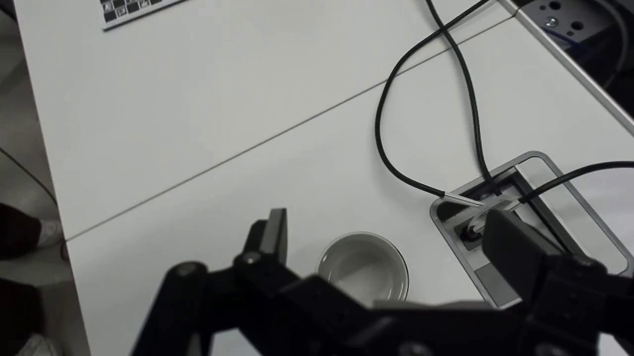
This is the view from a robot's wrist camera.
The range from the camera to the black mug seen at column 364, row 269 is 16 in.
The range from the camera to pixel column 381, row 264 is 16 in.
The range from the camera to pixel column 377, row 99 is 19 in.
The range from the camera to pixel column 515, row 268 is 5 in.
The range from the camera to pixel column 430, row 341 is 3 in.
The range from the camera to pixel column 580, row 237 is 15 in.
